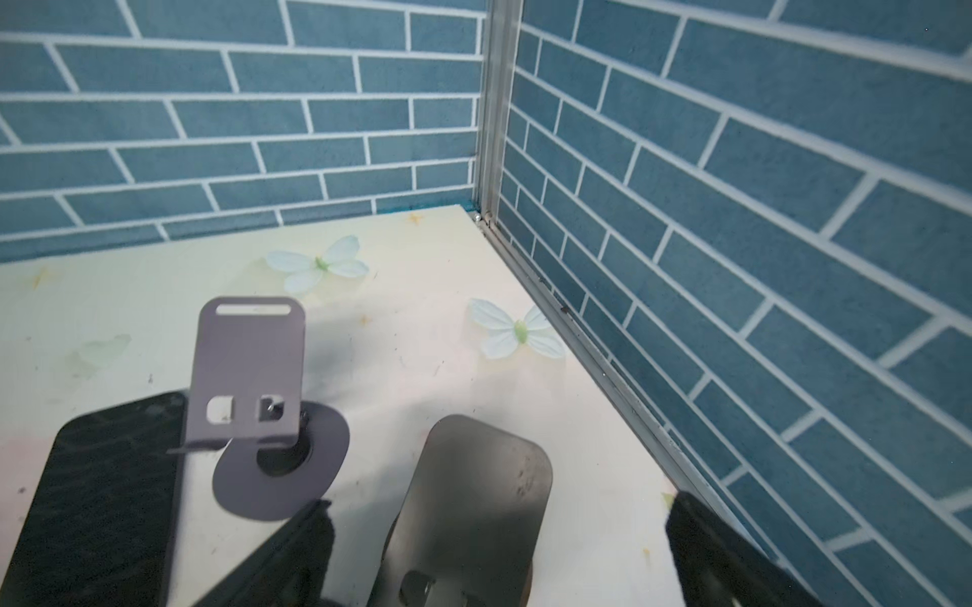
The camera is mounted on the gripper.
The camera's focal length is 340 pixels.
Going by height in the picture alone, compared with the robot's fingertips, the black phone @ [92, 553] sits lower.
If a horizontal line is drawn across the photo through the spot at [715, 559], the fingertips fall above it.
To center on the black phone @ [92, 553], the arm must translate left.
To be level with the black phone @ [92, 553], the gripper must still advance 6 centimeters.
